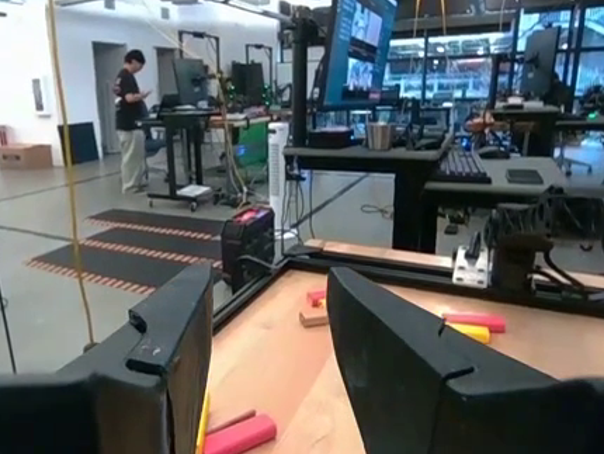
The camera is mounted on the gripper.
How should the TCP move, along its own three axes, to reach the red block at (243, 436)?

Measured from the fingertips in the gripper's frame, the red block at (243, 436) lies 0.7 cm to the left, 29.2 cm down and 23.2 cm forward.

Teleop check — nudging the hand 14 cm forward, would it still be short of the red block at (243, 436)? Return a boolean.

True

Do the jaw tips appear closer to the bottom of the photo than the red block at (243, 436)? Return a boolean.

False.

